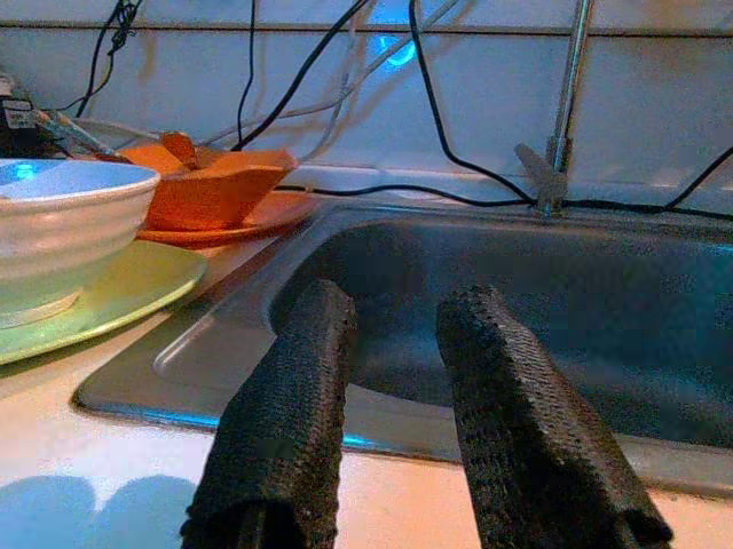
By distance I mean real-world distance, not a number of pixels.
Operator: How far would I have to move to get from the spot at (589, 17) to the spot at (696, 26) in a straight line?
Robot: Looks like 10.4 cm.
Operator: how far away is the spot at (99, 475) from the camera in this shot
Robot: 13.3 cm, roughly.
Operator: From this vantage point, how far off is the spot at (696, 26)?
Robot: Depth: 44.0 cm.
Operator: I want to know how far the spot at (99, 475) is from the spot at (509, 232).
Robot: That's roughly 38.9 cm.
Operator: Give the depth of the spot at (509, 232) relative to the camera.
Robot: 44.3 cm from the camera.
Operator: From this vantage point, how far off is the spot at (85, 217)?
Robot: Its depth is about 18.6 cm.
